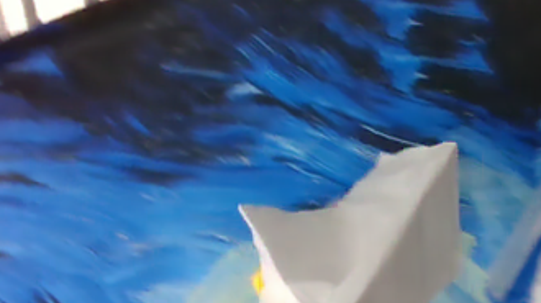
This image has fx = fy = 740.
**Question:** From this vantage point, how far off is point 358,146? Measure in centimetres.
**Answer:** Roughly 47.3cm

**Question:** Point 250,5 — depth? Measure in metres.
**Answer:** Roughly 0.473m

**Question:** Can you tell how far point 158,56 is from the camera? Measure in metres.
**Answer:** Roughly 0.484m

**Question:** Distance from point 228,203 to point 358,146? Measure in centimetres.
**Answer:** Roughly 9.2cm

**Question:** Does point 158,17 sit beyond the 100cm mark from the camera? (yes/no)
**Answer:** No

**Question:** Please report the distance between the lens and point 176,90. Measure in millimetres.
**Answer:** Roughly 485mm

